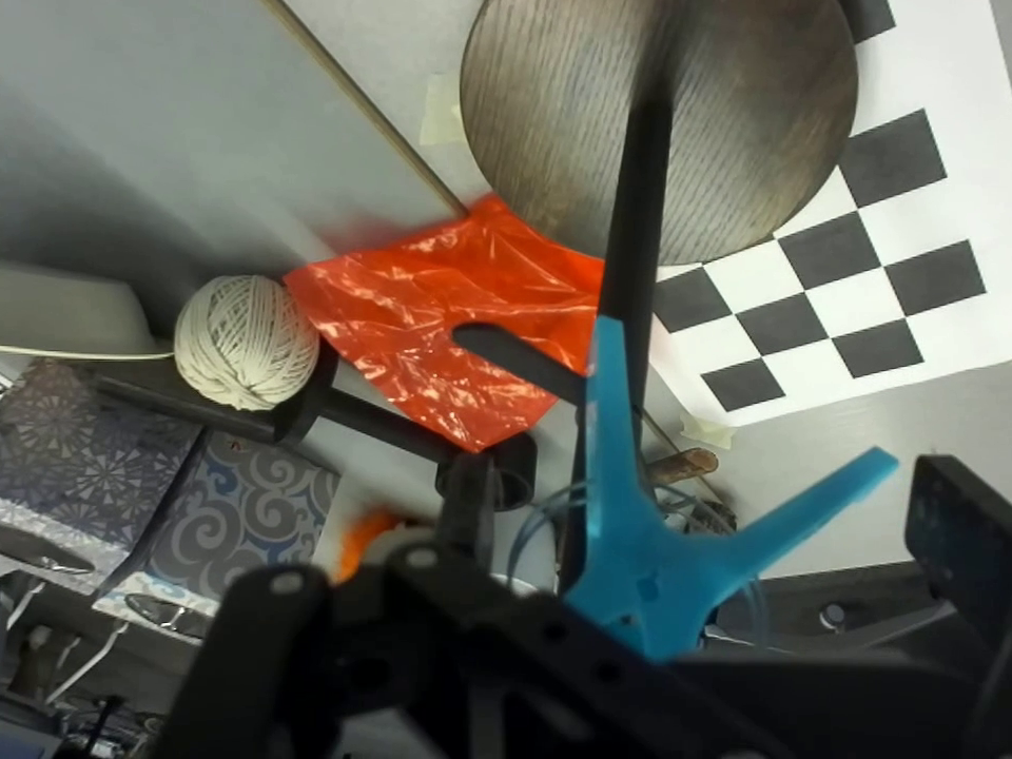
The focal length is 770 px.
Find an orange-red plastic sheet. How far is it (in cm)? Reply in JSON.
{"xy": [475, 272], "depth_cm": 40.6}
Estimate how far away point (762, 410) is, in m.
0.487
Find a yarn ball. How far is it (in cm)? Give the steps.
Location: (246, 341)
Endpoints: (201, 289), (283, 400)
Apparent span = √((283 − 201)² + (400 − 289)²) = 138 px
True span ≈ 7.6 cm
Depth = focal length × true span / apparent span = 770 × 7.6 / 138 = 42.4 cm
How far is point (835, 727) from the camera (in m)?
0.085
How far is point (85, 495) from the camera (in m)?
0.484
